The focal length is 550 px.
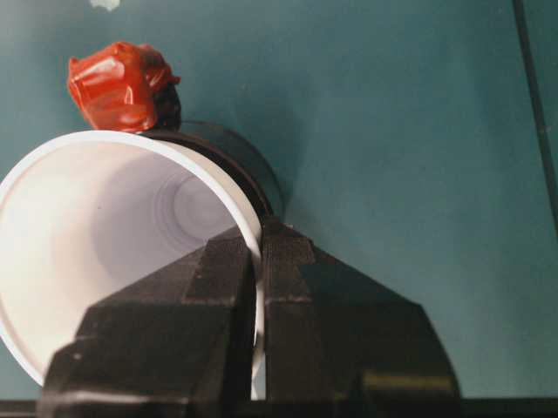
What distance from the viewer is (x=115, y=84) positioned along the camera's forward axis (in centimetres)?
15.4

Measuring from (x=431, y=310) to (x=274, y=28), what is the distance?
137mm

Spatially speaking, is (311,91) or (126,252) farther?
(311,91)

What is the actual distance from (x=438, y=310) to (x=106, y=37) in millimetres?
181

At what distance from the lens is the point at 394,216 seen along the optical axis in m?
0.23

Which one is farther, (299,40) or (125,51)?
(299,40)

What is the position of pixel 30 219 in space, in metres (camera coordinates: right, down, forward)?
(-0.066, -0.004, 0.138)

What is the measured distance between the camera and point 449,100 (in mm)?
219

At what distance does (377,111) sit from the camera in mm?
221

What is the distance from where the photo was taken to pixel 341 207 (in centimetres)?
23.1

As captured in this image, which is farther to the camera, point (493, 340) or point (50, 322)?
point (493, 340)

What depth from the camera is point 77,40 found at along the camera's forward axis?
0.22 meters

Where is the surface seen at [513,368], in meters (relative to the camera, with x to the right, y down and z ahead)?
(0.102, 0.062, 0.248)

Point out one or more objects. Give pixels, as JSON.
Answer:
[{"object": "black red handle cup holder", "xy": [237, 157]}]

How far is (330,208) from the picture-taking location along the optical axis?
0.23m

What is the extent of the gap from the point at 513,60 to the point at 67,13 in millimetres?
178

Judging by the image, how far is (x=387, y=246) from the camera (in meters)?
0.23

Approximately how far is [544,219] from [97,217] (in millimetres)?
179
